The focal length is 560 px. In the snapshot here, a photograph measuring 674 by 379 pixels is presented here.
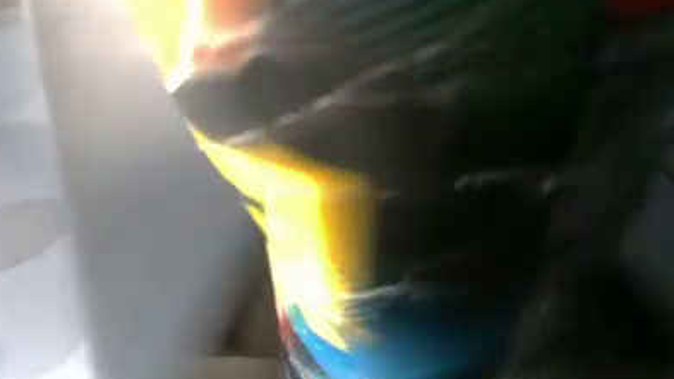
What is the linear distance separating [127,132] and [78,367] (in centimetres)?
11.6

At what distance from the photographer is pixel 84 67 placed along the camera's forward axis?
30.2cm

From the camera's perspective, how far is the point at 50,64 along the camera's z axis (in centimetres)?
30.5

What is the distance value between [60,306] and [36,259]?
0.03m

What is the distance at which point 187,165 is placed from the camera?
0.25m

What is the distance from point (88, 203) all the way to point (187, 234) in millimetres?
48

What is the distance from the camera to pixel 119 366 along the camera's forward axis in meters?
0.19

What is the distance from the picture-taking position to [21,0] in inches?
13.60

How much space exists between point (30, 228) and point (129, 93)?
0.09 m

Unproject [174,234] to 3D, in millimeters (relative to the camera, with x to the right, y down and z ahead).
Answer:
(-63, 18, 226)

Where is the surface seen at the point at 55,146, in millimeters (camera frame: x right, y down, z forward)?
(-125, -19, 264)

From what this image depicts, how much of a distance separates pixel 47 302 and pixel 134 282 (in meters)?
0.03

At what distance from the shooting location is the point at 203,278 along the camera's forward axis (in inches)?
8.28

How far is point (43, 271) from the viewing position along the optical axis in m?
0.22

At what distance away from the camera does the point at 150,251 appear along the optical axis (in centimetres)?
22.0

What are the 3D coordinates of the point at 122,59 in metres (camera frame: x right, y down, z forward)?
(-0.111, -0.068, 0.305)

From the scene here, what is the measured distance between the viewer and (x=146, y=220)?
9.12 inches
